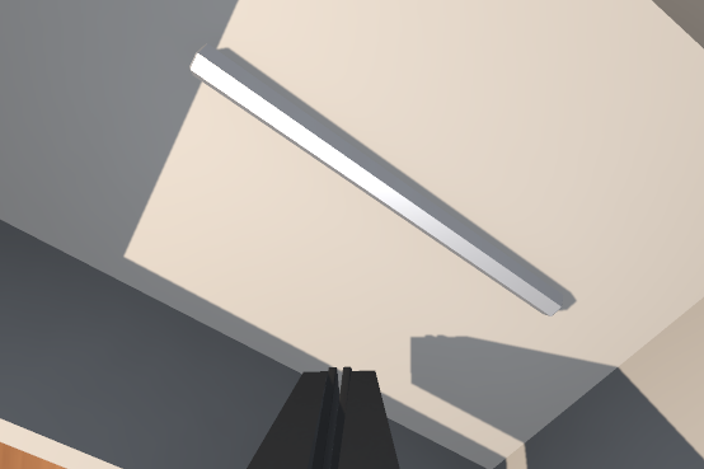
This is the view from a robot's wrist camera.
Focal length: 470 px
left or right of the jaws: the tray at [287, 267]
Looks like left.

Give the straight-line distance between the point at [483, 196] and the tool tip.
About 45 millimeters.

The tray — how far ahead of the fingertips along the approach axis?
About 20 millimeters.

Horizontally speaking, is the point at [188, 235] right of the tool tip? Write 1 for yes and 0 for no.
0

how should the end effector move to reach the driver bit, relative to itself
Approximately 5 millimeters to the right, 37 millimeters up and 14 millimeters forward.

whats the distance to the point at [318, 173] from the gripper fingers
Something like 41 millimeters.

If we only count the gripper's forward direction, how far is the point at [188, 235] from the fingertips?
Something like 20 millimeters.

